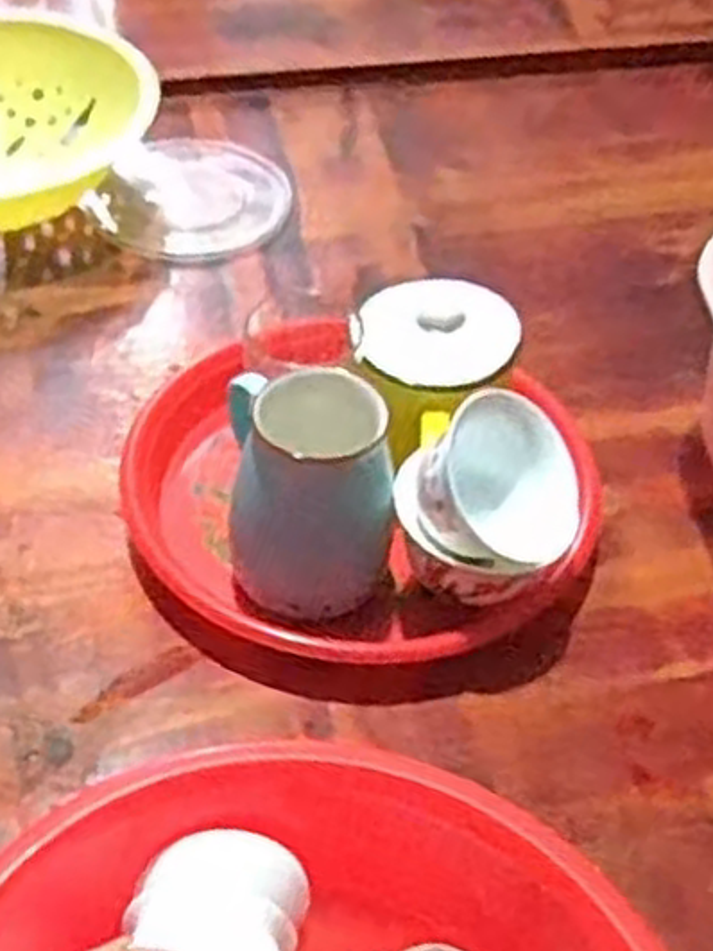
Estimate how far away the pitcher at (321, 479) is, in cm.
58.4
